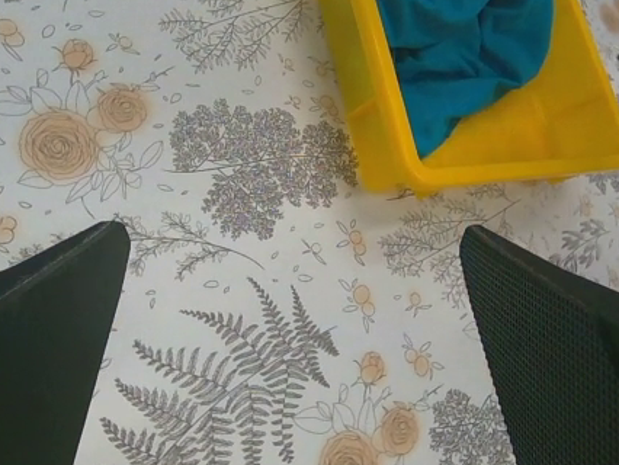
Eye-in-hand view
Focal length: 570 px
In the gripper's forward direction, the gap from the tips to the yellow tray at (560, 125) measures 26.4 cm.
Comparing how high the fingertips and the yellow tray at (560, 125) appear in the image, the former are lower.
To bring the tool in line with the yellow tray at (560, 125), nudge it right.
